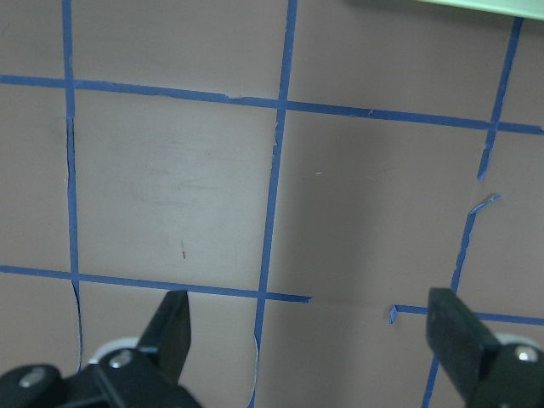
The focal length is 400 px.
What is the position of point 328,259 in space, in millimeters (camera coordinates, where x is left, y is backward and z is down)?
(-61, -489, 70)

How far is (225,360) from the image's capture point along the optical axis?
20.93 inches

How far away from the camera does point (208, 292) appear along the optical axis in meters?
0.505

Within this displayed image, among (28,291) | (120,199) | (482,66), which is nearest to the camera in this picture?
(482,66)

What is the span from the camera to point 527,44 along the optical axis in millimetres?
419

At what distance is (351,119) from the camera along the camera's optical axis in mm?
444

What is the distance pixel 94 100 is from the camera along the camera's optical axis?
0.444 metres

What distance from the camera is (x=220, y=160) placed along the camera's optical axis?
459 millimetres

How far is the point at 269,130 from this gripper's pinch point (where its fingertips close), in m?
0.314

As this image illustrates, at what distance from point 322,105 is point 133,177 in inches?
9.21

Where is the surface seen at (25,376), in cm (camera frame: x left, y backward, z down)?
(5.9, -9.1, 4.0)

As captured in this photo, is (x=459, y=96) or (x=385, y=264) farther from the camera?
(x=385, y=264)

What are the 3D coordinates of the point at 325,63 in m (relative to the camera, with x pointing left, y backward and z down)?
(-0.050, -0.429, -0.150)

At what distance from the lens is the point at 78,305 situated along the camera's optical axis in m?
0.516

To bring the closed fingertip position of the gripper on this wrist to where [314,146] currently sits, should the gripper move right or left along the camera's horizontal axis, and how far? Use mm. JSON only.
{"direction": "right", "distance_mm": 30}

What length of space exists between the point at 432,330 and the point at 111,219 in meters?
0.427

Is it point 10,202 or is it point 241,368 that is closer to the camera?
point 10,202

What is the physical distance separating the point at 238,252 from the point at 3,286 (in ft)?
1.008

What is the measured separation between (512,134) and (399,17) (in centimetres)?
18.1

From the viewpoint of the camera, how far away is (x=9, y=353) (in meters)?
0.534

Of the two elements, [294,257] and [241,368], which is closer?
[294,257]

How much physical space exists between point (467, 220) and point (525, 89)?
0.513 feet

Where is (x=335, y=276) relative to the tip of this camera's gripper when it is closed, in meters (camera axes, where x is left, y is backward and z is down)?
(-0.059, -0.336, 0.054)

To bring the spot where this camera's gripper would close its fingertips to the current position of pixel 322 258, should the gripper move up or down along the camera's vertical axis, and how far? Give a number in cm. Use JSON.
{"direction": "down", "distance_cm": 3.1}

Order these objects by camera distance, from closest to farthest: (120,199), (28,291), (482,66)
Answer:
(482,66) → (120,199) → (28,291)

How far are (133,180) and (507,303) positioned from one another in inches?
19.12

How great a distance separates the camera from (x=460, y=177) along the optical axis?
459 mm
